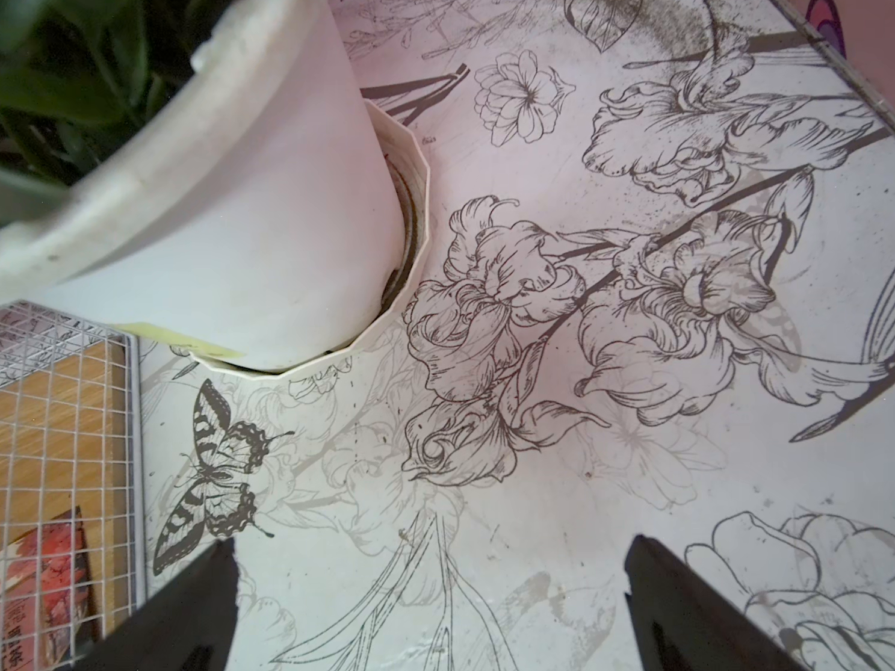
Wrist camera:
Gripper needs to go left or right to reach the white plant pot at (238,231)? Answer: left
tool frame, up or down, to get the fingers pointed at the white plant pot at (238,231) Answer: up
